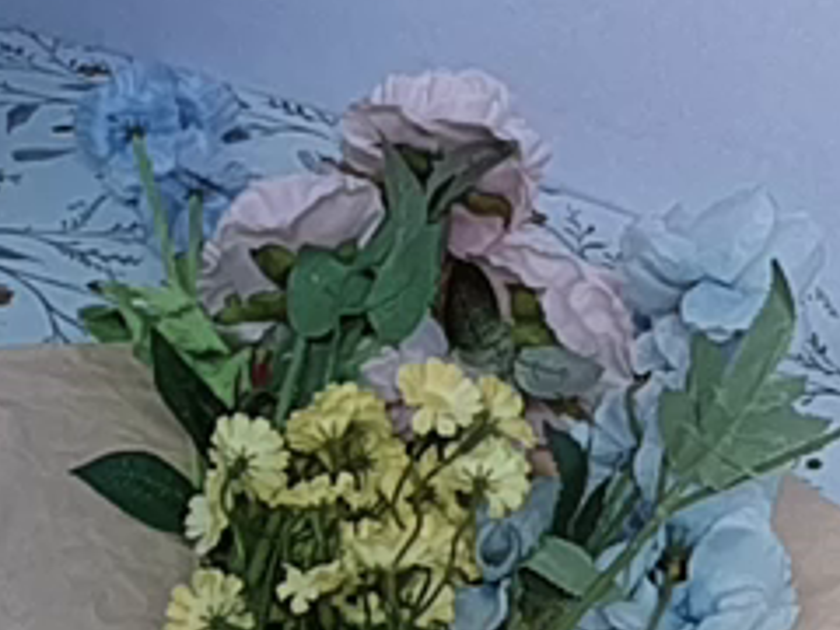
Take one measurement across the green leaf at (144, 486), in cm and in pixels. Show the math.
Physical span ~ 2.6 cm
Endpoints: (103, 459), (185, 514)
Span in the image = sqrt((185 - 103)**2 + (514 - 459)**2) = 99 px
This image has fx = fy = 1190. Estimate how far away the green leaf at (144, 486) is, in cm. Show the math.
Distance from the camera = focal length * physical span / span in the image = 1190 * 2.6 / 99 = 31.3 cm
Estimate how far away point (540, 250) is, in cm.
38.4
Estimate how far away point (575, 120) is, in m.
0.56
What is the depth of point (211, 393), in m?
0.36
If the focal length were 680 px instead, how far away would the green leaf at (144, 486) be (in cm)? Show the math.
Distance from the camera = focal length * physical span / span in the image = 680 * 2.6 / 99 = 17.9 cm
